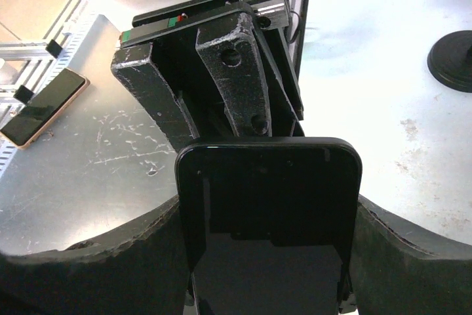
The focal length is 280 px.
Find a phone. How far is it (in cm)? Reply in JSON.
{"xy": [30, 123], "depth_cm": 49.7}
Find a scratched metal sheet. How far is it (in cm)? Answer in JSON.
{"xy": [451, 144], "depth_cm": 37.0}
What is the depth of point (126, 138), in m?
0.46
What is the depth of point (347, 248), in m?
0.12
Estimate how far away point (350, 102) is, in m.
0.42
